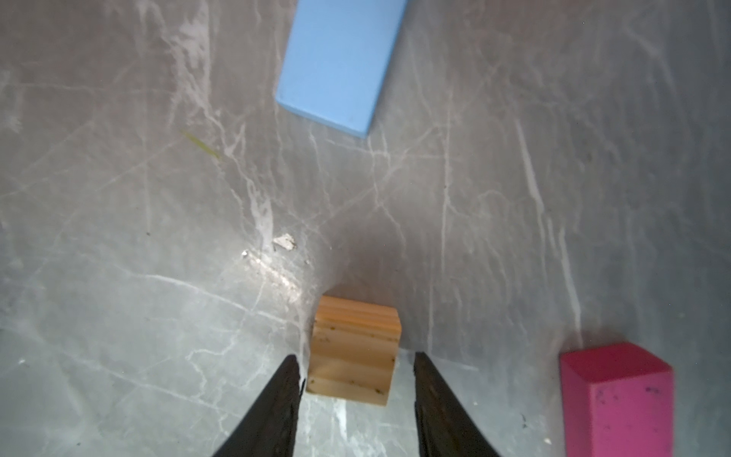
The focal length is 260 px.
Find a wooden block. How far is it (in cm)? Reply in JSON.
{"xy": [356, 332], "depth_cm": 8.8}
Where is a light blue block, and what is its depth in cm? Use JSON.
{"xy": [343, 34], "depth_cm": 7.1}
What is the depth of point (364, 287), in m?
0.10
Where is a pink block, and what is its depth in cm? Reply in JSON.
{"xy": [615, 379], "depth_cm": 8.8}
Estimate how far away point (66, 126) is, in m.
0.09
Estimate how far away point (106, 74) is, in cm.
8.8
